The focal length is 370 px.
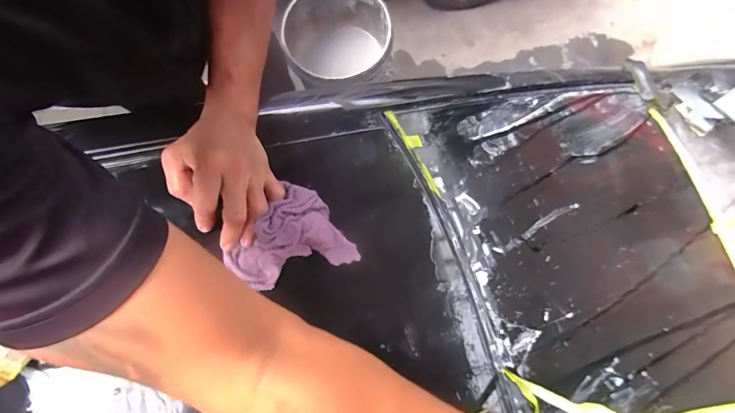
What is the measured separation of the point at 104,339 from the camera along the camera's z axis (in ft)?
0.616

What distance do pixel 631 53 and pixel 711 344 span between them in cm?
182.5

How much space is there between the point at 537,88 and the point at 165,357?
0.633m

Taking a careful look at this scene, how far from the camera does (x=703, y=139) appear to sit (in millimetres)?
753

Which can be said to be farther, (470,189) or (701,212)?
(701,212)

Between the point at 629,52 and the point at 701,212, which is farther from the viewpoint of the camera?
the point at 629,52

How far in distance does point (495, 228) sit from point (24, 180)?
1.481 ft

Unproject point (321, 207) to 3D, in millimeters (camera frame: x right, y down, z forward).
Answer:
(-52, 1, 418)

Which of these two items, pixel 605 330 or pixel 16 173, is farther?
pixel 605 330

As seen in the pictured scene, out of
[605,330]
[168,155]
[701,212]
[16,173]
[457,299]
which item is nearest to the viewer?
[16,173]

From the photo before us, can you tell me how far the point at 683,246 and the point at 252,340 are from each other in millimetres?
690

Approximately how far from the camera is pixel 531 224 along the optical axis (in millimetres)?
504

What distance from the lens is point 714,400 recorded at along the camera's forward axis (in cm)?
52.7

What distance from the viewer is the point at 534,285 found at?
47.2 cm

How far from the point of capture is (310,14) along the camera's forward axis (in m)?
1.118

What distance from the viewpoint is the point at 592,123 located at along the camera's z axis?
63.8cm

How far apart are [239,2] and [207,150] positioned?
6.41 inches

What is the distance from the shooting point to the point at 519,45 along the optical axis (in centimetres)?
188.9

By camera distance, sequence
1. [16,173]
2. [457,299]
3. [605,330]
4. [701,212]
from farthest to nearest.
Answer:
1. [701,212]
2. [605,330]
3. [457,299]
4. [16,173]

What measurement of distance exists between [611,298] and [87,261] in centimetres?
58.2

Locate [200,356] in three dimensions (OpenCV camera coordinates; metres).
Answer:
(-0.094, 0.085, 0.211)

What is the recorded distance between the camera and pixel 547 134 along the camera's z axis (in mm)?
580

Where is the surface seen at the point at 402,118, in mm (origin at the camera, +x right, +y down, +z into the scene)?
(48, -120, 506)
